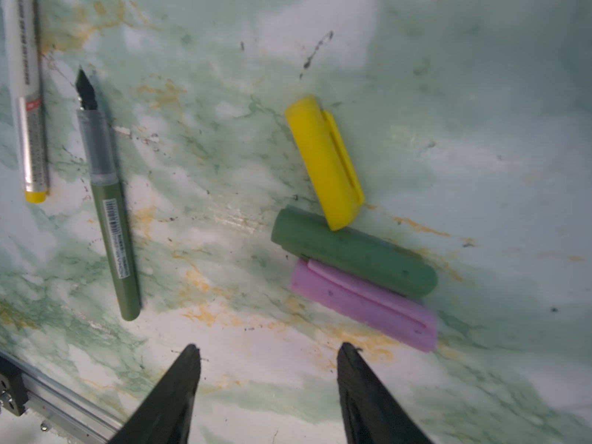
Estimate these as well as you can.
With x increasing to the right across the image, is the x-coordinate of the dark green pen at 93,125 greater than that of the yellow cap at 315,130? No.
Which way should the gripper move sideways to back away from the white pen at 19,14, left or right, from the camera's view? Right.
A cursor meant for the dark green pen at 93,125 was placed on the yellow cap at 315,130 by mistake. Which direction, as seen in this photo, corrects it: right or left? Left.
With pixel rows counted downward from the top edge, which has the smaller row number, the white pen at 19,14 or the dark green pen at 93,125? The white pen.
Which is safer from a crop that removes the bottom part of the photo, the yellow cap at 315,130 or the white pen at 19,14? The white pen.
